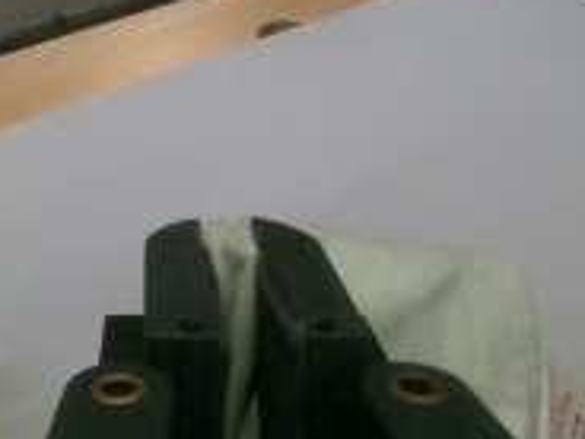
Question: What's the camera's distance to the surface at (x=179, y=300)?
Answer: 0.085 m.

Question: What distance is there between the surface at (x=189, y=112) and the surface at (x=195, y=93)?
Answer: 0.019 m.

Question: Camera-wise, the surface at (x=529, y=138) or the surface at (x=30, y=144), which is closer?
Answer: The surface at (x=30, y=144).

Question: Tell me how far into the scene the surface at (x=297, y=132) sits, measured from the camera.
Answer: 0.442 m.

Question: Of the surface at (x=189, y=112) and the surface at (x=459, y=93), which lies nearer to the camera?
Answer: The surface at (x=189, y=112).

Question: Tell me how far into the scene the surface at (x=195, y=93) sits, measured from the camera.
Answer: 0.447 m.

Question: How far apart, point to point, are the surface at (x=529, y=138) and the surface at (x=30, y=144)?
Answer: 0.315 m.

